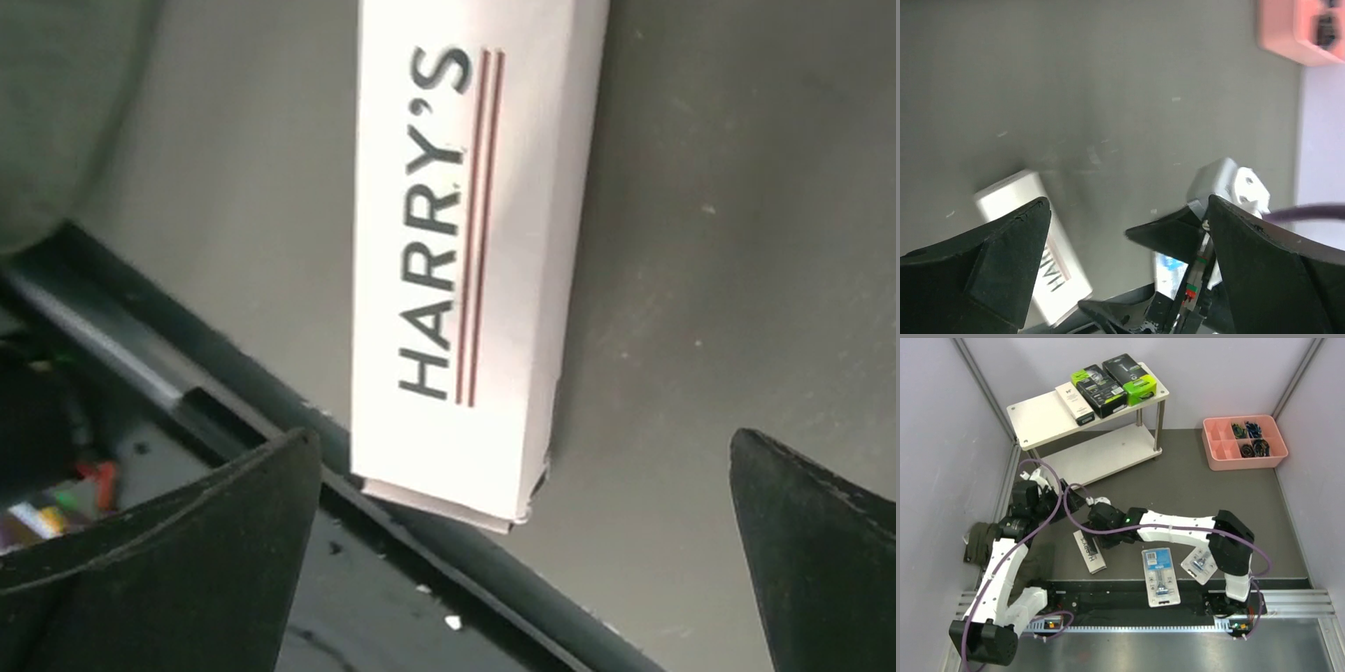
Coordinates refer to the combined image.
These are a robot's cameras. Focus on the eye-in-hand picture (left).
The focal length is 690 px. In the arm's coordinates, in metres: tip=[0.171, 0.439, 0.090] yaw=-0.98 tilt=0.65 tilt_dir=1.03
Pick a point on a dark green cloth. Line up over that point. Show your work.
Dark green cloth: at (50, 62)
Spot straight below the gripper: (598, 346)
Error right in the picture ≈ -0.190 m
Error up in the picture ≈ 0.087 m
Picture right, in the arm's axes = (cos(yaw), sin(yaw)) = (cos(-0.98), sin(-0.98)) = (0.557, -0.830)
Picture up, in the arm's axes = (-sin(yaw), cos(yaw)) = (0.830, 0.557)
Move = error right × picture right + error up × picture up = -0.190 × (0.557, -0.830) + 0.087 × (0.830, 0.557) = (-0.034, 0.206) m
New position = tip + move = (0.171, 0.439) + (-0.034, 0.206) = (0.137, 0.645) m
Distance to move = √((-0.034)² + 0.206²) = 0.209 m
Lined up already (within 0.02 m)? 0.209 ≥ 0.02, so no
